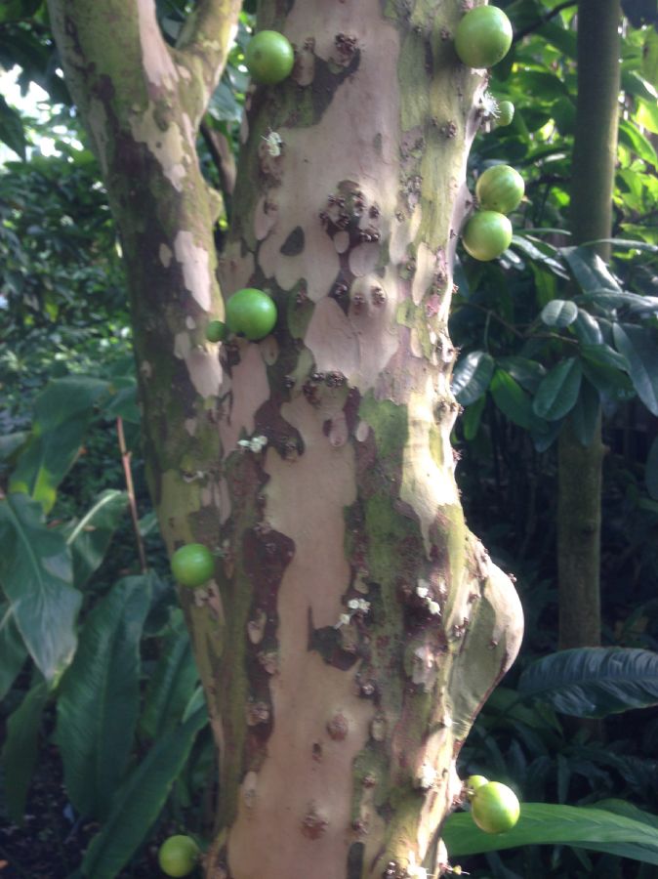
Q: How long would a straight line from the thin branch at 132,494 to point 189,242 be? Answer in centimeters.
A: 49.9 centimeters
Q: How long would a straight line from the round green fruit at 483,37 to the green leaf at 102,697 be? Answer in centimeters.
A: 59.3 centimeters
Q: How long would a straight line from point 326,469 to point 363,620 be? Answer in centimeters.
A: 6.1 centimeters
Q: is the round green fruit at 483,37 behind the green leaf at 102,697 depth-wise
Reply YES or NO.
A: NO
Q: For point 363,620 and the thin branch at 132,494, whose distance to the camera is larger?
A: the thin branch at 132,494
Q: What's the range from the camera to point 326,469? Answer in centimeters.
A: 46.8 centimeters
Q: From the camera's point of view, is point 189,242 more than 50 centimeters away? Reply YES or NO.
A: YES
